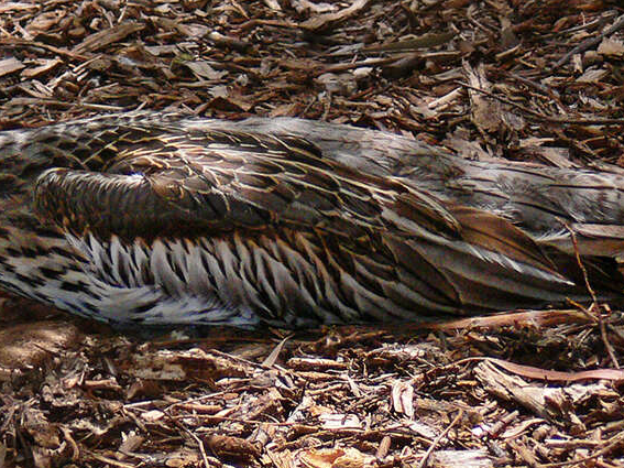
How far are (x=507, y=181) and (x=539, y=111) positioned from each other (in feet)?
1.89

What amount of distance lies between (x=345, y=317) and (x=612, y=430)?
2.62 feet

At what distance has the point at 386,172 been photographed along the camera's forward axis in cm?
423

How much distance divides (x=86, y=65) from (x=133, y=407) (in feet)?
5.34

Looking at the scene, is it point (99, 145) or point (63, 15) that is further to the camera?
point (63, 15)

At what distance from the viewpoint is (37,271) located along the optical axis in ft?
13.8

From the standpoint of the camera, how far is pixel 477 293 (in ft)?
13.3

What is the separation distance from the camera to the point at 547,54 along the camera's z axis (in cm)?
497

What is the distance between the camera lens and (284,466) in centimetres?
351

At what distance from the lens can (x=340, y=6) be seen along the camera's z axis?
525cm

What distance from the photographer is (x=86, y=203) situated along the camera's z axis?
4.05m

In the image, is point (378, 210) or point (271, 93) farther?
point (271, 93)

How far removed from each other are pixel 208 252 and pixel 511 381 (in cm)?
80

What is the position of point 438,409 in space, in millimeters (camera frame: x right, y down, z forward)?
(276, 383, 3700)

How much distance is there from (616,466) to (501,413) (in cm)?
35

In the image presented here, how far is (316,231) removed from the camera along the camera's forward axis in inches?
160

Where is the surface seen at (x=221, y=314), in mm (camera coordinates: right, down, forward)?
(-224, 198, 4115)

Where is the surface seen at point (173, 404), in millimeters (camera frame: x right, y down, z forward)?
(-314, 385, 3762)

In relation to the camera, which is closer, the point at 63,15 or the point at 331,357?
the point at 331,357

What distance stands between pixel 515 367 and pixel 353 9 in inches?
68.1

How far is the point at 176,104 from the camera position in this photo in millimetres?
4879
